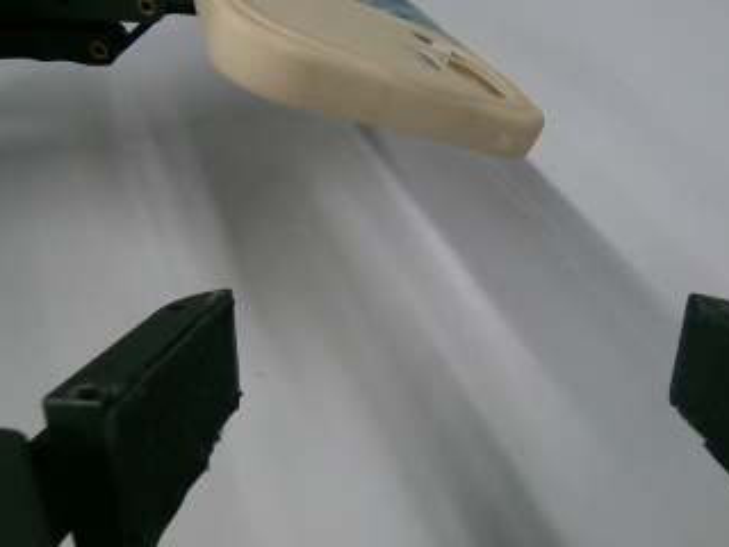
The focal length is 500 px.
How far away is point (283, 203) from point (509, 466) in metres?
0.154

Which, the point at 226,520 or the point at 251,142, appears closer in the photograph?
the point at 226,520

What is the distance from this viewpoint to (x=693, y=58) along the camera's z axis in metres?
0.232

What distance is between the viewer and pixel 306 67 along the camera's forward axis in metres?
0.109

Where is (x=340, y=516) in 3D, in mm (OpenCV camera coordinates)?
(-8, 81, 167)

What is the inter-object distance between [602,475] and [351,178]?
16.4 cm

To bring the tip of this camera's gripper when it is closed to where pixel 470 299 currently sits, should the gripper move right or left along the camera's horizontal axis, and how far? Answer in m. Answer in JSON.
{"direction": "right", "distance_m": 0.024}

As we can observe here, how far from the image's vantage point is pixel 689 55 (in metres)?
0.234

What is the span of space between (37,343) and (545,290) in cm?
22.4

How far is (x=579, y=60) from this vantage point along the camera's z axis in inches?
9.78

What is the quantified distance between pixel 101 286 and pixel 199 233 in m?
0.051

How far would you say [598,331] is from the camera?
0.578 feet

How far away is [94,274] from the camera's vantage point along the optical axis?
0.248 metres

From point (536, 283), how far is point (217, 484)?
5.54 inches

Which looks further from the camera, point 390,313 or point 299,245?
point 299,245

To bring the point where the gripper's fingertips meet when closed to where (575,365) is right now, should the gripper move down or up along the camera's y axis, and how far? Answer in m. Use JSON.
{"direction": "down", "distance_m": 0.027}

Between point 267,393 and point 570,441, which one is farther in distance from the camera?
point 267,393

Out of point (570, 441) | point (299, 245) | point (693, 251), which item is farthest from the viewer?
point (299, 245)

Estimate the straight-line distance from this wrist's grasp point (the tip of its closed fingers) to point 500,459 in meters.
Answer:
0.081

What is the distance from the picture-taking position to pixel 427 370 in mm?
184

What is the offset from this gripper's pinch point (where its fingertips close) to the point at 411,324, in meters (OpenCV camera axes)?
(0.001, 0.014, 0.084)

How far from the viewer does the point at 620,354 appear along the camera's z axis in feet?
0.558

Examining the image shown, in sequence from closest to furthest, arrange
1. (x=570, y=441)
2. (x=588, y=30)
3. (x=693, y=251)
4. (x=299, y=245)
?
(x=570, y=441)
(x=693, y=251)
(x=299, y=245)
(x=588, y=30)

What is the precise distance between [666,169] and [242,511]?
21.7 cm

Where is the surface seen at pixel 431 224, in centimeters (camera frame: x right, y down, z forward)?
(3.0, -2.2, 21.7)

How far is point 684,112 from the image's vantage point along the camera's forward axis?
0.217 metres

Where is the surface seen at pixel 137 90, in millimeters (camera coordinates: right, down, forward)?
(-140, -114, 319)
